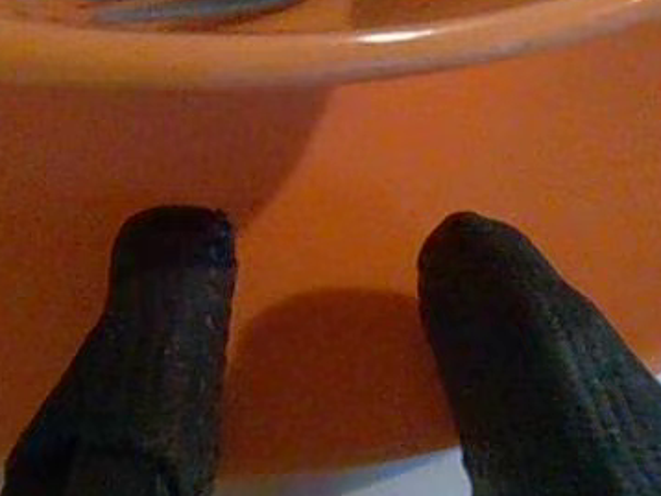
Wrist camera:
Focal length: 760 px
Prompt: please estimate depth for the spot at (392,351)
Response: Roughly 99 mm

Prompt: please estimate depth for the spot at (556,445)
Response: Roughly 66 mm

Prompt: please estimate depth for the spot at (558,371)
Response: Roughly 69 mm

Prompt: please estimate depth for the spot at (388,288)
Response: Roughly 107 mm

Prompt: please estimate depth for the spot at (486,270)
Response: Roughly 84 mm

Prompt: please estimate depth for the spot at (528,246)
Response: Roughly 87 mm

